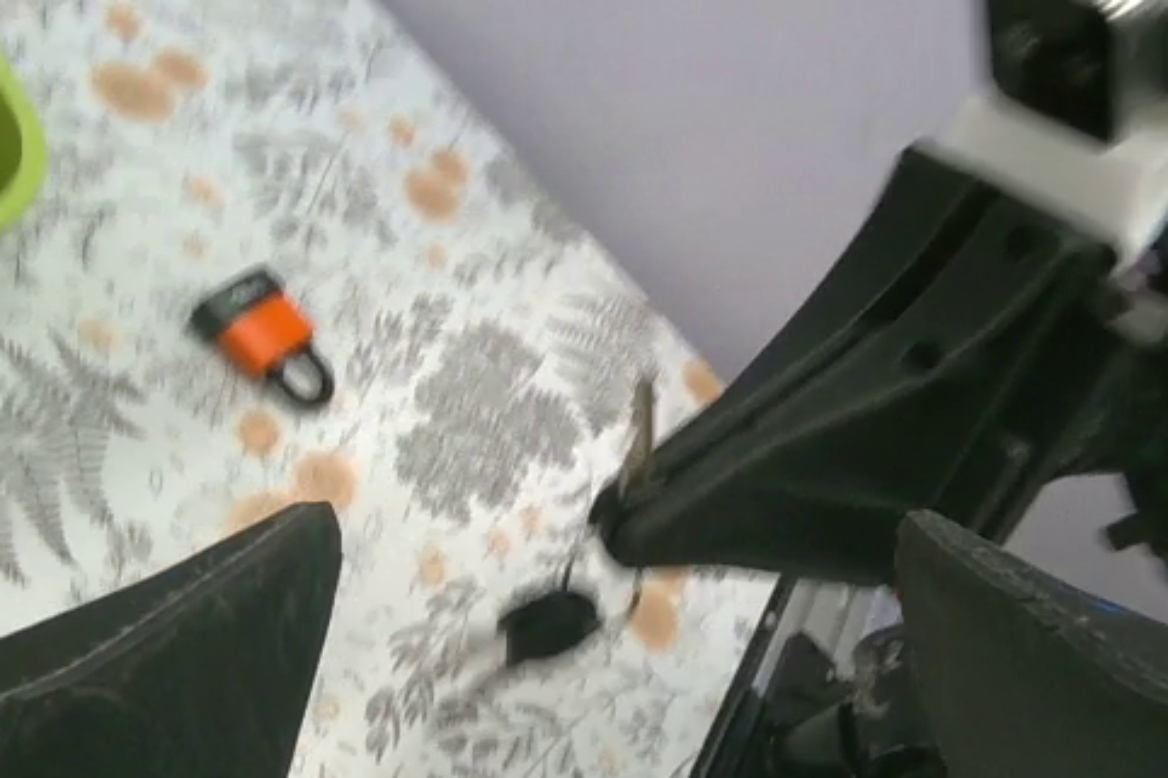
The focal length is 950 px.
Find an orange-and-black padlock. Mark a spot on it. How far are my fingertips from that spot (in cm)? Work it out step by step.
Where the fingertips would meet: pixel (614, 531), depth ≈ 14.9 cm
Orange-and-black padlock: pixel (245, 321), depth ≈ 44.9 cm
Ahead = object depth - fingertip depth = 44.9 - 14.9 = 30.0 cm
Right of the fingertips ≈ -17.7 cm
Down from the fingertips ≈ -6.3 cm
Straight-line distance = sqrt(ahead^2 + right^2 + down^2) = sqrt(30.0^2 + (-17.7)^2 + (-6.3)^2) = 35.4 cm
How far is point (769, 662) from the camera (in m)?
0.588
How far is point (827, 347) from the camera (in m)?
0.222
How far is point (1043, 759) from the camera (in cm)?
9.8
